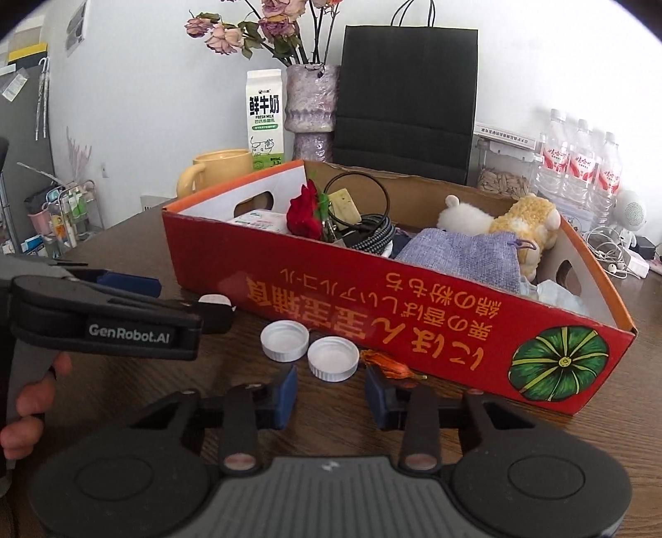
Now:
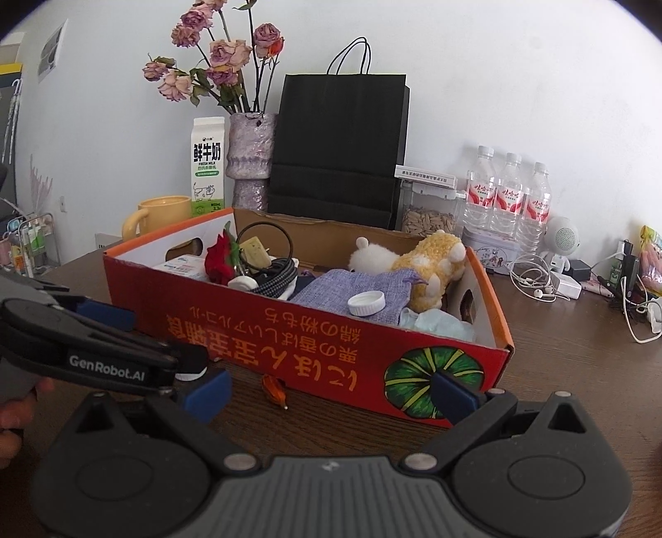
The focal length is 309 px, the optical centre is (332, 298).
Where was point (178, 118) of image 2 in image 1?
[227, 74]
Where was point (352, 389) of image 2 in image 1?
[474, 368]
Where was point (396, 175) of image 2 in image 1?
[475, 132]
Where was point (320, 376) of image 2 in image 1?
[440, 353]
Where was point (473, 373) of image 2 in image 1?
[600, 355]
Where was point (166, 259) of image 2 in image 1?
[236, 214]
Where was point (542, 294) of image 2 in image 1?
[616, 269]
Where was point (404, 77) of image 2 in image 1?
[475, 31]
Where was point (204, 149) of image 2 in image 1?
[260, 102]
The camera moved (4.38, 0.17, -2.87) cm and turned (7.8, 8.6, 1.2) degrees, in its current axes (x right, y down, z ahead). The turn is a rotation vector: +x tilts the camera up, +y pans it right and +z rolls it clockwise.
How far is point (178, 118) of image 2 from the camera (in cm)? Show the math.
Same point in image 1: (227, 74)
Lens distortion: too large to triangulate
Depth by eye ≈ 70.7 cm
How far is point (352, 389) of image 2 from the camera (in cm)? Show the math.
Same point in image 1: (474, 368)
Lens distortion: too large to triangulate
Depth by eye ≈ 18.9 cm
